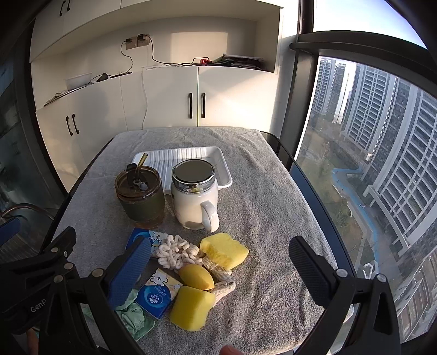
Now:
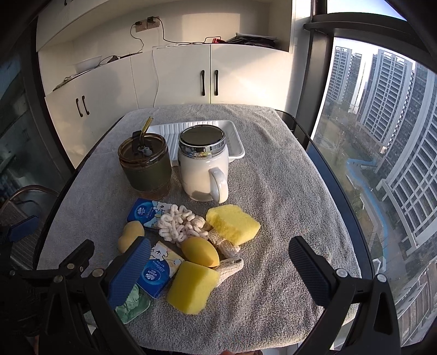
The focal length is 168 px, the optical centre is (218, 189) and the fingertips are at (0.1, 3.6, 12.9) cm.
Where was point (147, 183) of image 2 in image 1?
[143, 214]
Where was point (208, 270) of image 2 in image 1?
[204, 292]
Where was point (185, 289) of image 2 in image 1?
[185, 310]
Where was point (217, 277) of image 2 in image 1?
[213, 298]
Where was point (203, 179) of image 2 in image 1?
[195, 211]
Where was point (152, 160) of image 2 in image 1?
[148, 195]
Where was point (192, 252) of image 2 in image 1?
[189, 277]
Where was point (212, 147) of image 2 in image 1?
[203, 183]
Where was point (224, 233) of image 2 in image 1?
[217, 260]
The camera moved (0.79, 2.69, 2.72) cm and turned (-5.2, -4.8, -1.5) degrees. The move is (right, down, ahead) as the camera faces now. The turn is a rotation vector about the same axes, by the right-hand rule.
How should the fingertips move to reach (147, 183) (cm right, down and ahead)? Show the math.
Same point in image 1: (143, 214)
Lens distortion: too large to triangulate
Estimated depth ≈ 26.3 cm
Right of the camera ≈ -12.0 cm
Down from the camera ≈ -1.1 cm
From the fingertips = (right, down, depth) - fingertips = (-12.0, -1.1, 26.3) - (0.1, 3.6, 12.9) = (-12.1, -4.7, 13.4) cm
Between the fingers? no
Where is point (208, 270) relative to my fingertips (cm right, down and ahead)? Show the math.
Same point in image 1: (204, 292)
Lens distortion: too large to triangulate
Estimated depth ≈ 17.7 cm
Right of the camera ≈ -1.2 cm
Down from the camera ≈ 9.3 cm
From the fingertips = (right, down, depth) - fingertips = (-1.2, 9.3, 17.7) - (0.1, 3.6, 12.9) = (-1.3, 5.7, 4.8) cm
Between the fingers? no
